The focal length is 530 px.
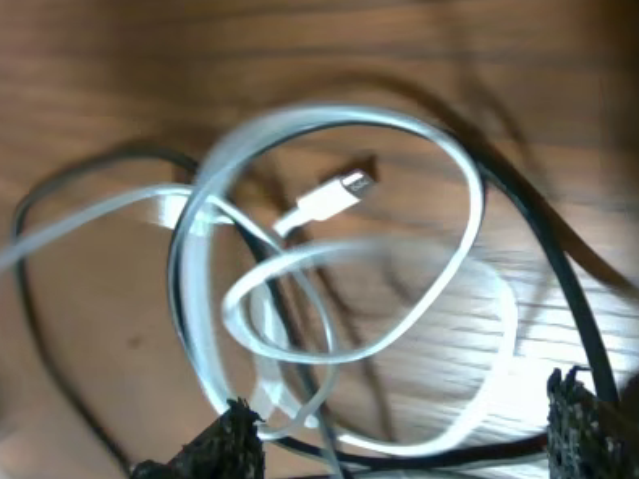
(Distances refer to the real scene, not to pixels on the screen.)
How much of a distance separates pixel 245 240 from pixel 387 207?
0.202 feet

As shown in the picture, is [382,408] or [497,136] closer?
[497,136]

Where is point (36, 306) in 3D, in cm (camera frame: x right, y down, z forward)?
(-15.3, 3.7, 30.5)

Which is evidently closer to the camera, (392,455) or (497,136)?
(497,136)

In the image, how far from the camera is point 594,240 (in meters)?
0.123

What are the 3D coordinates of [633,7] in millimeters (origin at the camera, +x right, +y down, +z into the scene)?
(68, -50, 106)

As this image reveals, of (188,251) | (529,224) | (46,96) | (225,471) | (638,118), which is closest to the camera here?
(225,471)

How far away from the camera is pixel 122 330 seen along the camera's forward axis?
0.857 ft

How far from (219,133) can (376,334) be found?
0.288 feet

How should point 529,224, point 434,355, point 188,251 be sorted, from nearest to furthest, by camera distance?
point 529,224 → point 434,355 → point 188,251

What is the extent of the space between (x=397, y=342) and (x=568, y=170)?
0.249 feet

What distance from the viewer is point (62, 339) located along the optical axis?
11.76 inches

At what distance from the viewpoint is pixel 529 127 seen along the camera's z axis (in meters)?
0.125

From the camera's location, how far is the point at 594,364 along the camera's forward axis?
12.9 cm

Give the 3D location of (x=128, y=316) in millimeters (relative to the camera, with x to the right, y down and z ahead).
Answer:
(-87, 36, 255)

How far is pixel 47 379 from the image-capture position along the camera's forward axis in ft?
1.062

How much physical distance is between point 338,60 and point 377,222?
4.8 centimetres

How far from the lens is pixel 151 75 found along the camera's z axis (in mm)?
202

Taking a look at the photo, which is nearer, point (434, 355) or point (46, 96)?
point (434, 355)

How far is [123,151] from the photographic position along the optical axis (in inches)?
8.77

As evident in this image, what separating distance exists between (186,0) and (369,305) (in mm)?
117

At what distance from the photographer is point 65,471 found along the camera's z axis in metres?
0.347

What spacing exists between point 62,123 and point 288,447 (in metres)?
0.169
